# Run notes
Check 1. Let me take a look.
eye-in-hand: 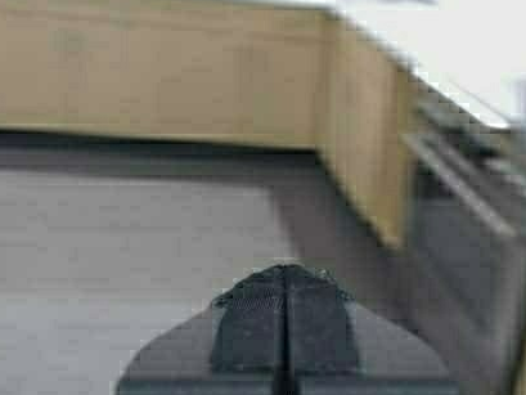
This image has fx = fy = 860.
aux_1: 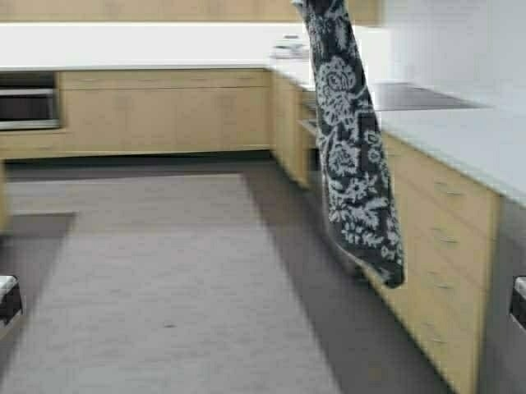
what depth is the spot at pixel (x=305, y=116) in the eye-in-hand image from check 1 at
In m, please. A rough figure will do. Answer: 3.9
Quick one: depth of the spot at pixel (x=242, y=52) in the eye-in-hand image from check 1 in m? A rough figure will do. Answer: 3.8
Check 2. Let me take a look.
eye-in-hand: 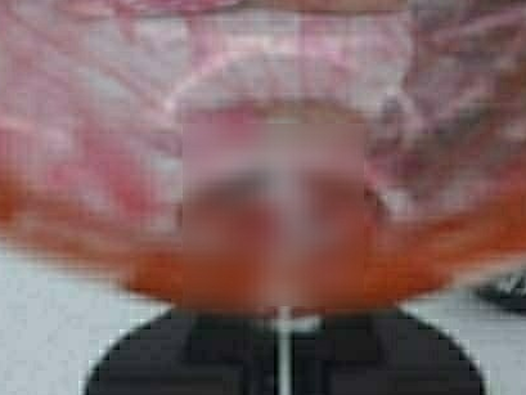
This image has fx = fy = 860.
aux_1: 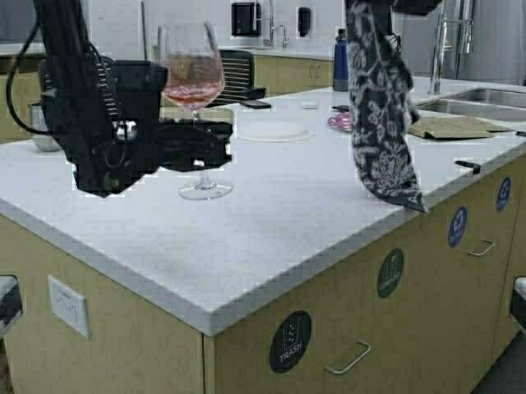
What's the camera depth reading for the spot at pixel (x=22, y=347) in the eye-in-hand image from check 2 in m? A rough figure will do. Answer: 0.4
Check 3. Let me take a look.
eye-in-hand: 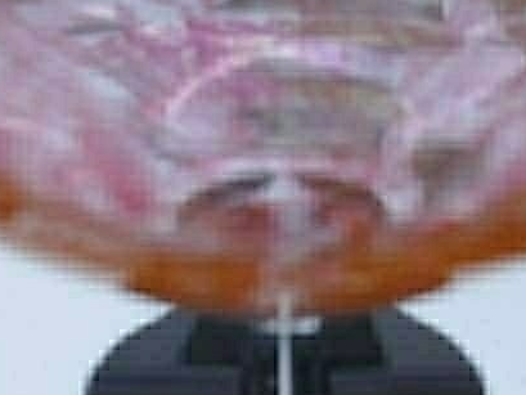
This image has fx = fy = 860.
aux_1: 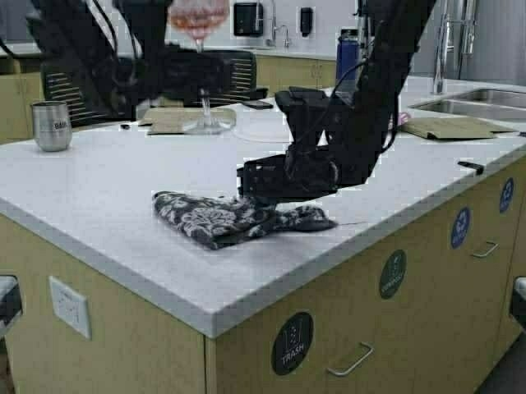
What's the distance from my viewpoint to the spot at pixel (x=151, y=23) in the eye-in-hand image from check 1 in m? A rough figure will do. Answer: 3.7
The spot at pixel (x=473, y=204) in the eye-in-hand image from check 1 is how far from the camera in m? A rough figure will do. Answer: 2.2
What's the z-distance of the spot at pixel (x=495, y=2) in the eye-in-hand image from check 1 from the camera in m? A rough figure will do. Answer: 3.4
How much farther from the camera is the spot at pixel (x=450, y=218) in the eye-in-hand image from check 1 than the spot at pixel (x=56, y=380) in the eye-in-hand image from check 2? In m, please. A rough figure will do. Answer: 2.0
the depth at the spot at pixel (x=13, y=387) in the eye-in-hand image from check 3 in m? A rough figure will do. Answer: 0.5
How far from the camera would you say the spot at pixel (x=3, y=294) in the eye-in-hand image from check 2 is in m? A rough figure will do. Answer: 0.4
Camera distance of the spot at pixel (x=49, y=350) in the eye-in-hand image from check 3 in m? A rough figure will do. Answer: 0.6
